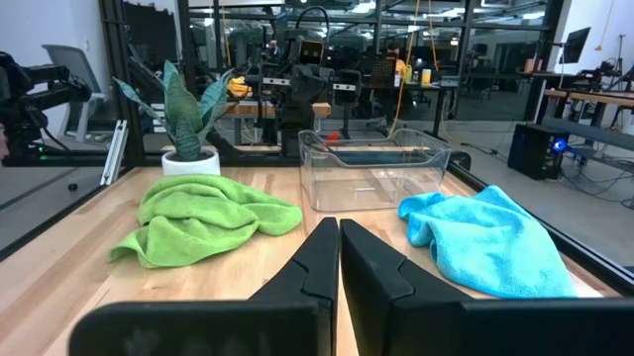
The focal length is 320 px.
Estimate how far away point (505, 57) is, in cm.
387.4
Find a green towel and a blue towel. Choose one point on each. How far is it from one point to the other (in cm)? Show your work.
Green towel: at (203, 212), depth ≈ 43.7 cm
Blue towel: at (493, 252), depth ≈ 40.5 cm
Difference across the image ≈ 38.1 cm
Depth difference = 43.7 − 40.5 = 3.2 cm
Distance = √(difference across the image² + depth difference²) = √(38.1² + 3.2²) = 38.2 cm
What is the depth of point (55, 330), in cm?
29.4
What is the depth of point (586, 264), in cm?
40.2
